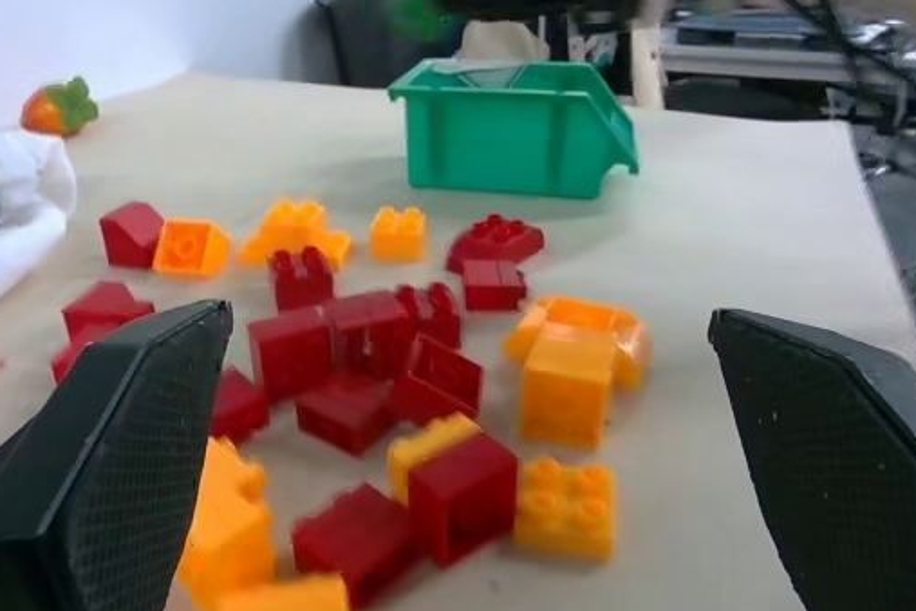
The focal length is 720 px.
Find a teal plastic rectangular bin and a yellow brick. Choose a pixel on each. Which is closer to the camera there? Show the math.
Teal plastic rectangular bin: pixel (544, 147), depth ≈ 52.8 cm
Yellow brick: pixel (570, 510), depth ≈ 23.6 cm
Compare the depths: 23.6 < 52.8
Closer to the camera: yellow brick
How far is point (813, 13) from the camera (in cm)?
34.3
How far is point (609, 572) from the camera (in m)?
0.234
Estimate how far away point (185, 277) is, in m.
0.410
